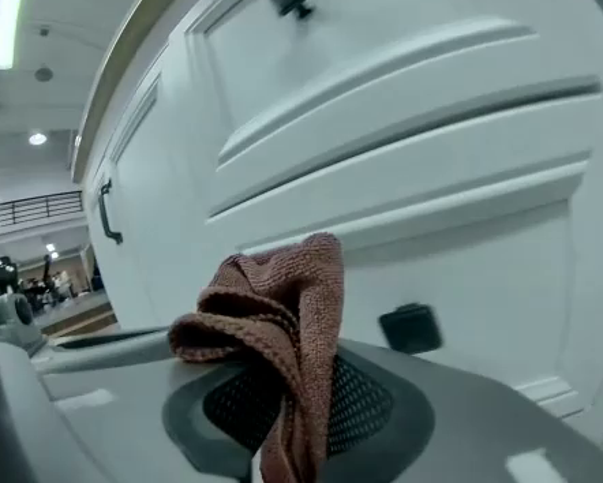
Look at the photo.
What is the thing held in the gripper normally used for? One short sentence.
It's normally used for wiping and drying surfaces.
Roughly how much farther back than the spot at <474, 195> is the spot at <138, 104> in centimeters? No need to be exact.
13 centimetres
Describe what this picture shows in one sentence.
A gripper holds a brownish-red cloth in front of white paneled cabinets with dark handles, with a large indoor space and ceiling lights visible in the background at left.
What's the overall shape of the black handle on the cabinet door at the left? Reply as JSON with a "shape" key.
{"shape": "curved bar"}
